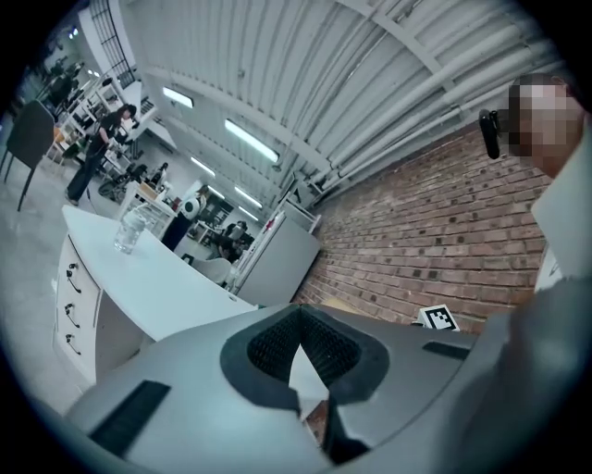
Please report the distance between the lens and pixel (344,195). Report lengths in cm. Roughly 200.1cm.
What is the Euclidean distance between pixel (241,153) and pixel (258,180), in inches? The distance is about 35.3in.
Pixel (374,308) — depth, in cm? It's about 65.8cm away.
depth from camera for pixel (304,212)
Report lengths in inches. It's roughly 83.0in from the lens.
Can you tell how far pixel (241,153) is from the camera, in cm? The depth is 324.7cm.
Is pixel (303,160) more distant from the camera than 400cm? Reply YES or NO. NO
